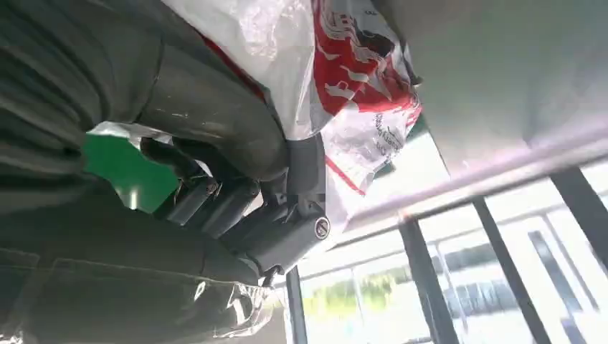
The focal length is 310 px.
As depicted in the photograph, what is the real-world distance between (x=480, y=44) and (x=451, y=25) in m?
0.047

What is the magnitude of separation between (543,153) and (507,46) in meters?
0.328

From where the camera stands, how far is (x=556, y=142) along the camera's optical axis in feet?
1.574

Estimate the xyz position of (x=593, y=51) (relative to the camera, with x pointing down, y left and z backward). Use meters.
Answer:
(-0.119, -0.281, -0.300)

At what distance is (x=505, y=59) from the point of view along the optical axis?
0.297 meters

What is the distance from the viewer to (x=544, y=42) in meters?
0.281

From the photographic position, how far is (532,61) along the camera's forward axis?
304 millimetres

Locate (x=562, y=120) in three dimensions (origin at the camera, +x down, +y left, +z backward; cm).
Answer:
(-7.3, -34.8, -41.4)

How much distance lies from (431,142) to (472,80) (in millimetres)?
124

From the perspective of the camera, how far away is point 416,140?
41.6 centimetres

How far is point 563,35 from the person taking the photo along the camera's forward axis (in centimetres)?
27.5

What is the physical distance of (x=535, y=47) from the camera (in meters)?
0.286

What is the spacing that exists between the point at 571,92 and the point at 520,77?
93mm

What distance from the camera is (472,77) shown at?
1.032 ft

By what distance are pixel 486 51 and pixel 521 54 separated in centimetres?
3.9

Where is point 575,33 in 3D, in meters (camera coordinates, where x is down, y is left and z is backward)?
(-0.126, -0.243, -0.276)

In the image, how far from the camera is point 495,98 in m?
0.355
